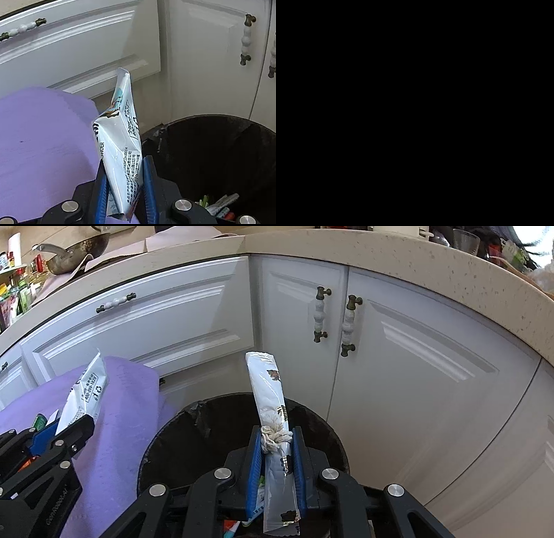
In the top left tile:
Can you tell if the black trash bin @ (233,157) is more than 20 centimeters away from the camera? -> Yes
Of the two, the spot at (45,65) and the white printed sachet @ (120,143), which one is farther back? -> The spot at (45,65)
Which sits in front relative to the camera, the purple cloth @ (12,143) or the spot at (12,91)? -> The purple cloth @ (12,143)
